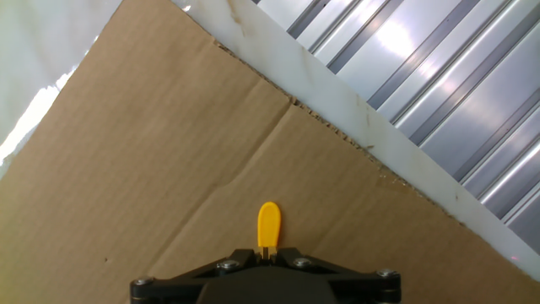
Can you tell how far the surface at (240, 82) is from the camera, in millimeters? 286 millimeters or so.
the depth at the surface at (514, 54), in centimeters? It's about 27.0 centimeters away.
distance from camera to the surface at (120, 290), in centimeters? Close to 30.5 centimeters.
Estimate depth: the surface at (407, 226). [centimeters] Close to 27.3 centimeters.
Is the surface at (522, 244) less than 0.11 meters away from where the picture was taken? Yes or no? No
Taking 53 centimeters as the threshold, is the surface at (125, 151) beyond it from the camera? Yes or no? No
